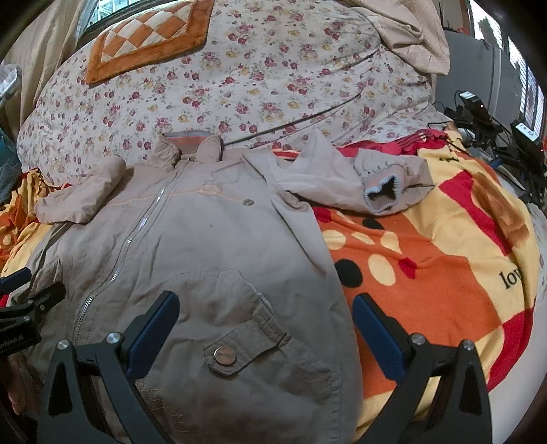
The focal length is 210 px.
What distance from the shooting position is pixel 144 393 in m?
0.095

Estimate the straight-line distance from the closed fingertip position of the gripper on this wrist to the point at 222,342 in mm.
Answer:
56

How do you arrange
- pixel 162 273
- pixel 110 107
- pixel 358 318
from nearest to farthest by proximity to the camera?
pixel 358 318 → pixel 162 273 → pixel 110 107

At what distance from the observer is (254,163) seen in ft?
1.133

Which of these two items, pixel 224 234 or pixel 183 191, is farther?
pixel 183 191

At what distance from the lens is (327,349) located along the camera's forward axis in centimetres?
13.2

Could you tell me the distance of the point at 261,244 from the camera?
0.220 m

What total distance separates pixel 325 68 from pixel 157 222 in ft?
1.838

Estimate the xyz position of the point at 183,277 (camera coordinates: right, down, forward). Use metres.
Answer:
(-0.076, 0.043, 0.185)

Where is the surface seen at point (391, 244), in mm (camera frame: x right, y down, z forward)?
(149, 14, 214)

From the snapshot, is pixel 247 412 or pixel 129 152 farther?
pixel 129 152

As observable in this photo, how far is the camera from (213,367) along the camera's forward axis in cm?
11.9

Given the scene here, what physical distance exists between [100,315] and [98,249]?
0.110 m

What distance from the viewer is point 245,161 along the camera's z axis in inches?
15.57

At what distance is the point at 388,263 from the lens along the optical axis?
19.7 cm

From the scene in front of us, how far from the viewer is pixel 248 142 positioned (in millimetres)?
451

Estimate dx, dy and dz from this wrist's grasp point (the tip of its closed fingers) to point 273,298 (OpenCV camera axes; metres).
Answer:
(0.006, 0.018, 0.039)

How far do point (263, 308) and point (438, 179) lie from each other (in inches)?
13.01

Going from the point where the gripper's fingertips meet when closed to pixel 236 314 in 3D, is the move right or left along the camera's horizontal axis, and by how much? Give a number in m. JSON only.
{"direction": "left", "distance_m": 0.024}

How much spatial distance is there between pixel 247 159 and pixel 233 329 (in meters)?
0.331

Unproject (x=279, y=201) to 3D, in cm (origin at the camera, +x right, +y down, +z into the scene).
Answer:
(1.8, -3.8, 25.1)

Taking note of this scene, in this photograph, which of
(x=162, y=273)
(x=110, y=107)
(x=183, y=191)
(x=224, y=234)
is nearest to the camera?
(x=162, y=273)

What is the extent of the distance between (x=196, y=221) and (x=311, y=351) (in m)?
0.194

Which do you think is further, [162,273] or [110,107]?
[110,107]

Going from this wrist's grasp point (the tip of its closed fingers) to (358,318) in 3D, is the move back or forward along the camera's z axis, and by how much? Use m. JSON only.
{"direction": "back", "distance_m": 0.033}

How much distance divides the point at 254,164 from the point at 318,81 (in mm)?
331

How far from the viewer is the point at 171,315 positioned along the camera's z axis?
9.4cm
